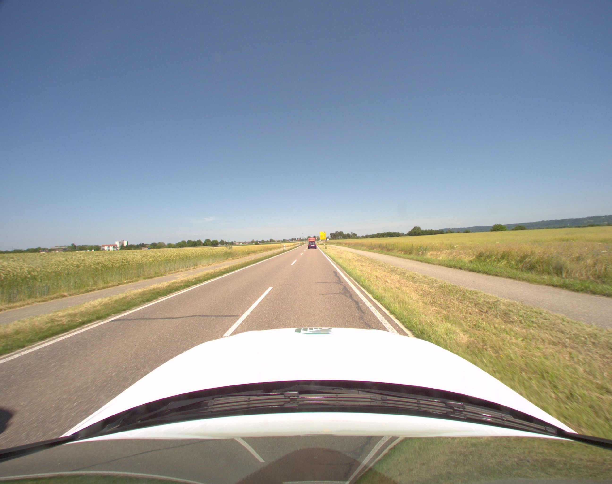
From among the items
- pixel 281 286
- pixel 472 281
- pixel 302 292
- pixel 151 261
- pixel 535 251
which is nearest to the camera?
pixel 302 292

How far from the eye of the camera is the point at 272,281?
8.84 metres

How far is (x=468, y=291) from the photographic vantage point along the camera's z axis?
269 inches

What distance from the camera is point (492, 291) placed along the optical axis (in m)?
6.91

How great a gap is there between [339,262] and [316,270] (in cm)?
334

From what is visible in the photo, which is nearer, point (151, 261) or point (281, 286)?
point (281, 286)

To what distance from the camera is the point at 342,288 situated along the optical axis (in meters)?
7.35

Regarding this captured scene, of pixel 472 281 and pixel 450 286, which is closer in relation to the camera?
pixel 450 286

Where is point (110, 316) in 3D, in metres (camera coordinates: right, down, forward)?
(-2.50, 0.93, 2.87)

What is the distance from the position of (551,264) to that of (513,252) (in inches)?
91.6

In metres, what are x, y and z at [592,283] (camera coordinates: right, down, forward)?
(8.20, 1.23, 6.65)

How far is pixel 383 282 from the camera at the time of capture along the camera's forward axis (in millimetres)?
8262

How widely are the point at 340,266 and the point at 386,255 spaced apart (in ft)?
39.2

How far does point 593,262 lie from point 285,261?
15.8 m

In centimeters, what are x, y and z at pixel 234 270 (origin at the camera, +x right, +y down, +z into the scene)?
(-449, 176, 1358)

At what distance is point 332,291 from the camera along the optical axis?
7058 millimetres

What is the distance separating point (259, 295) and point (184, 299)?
2096mm

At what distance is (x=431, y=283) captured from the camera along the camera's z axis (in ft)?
27.8

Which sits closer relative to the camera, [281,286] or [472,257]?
[281,286]

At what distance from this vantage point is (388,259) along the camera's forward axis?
19.1 metres

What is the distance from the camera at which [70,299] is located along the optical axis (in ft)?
8.16

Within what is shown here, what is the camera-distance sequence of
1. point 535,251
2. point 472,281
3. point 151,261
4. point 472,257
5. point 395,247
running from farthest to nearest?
point 395,247, point 151,261, point 472,257, point 535,251, point 472,281

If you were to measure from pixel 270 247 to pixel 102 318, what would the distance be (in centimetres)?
6128
